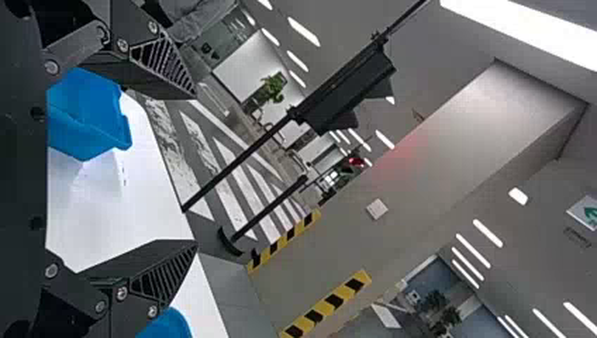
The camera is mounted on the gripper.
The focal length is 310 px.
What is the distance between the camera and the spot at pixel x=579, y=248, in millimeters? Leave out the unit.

3490

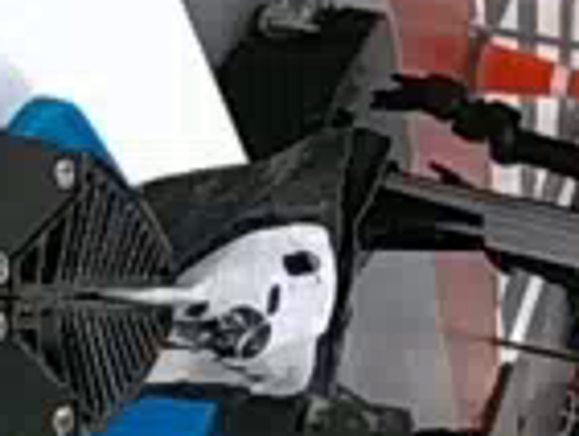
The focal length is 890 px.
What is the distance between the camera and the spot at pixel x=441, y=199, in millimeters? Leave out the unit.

2078

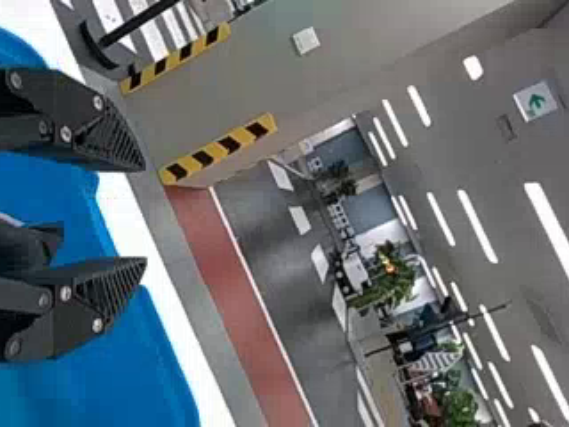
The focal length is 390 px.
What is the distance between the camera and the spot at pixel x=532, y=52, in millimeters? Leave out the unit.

2959

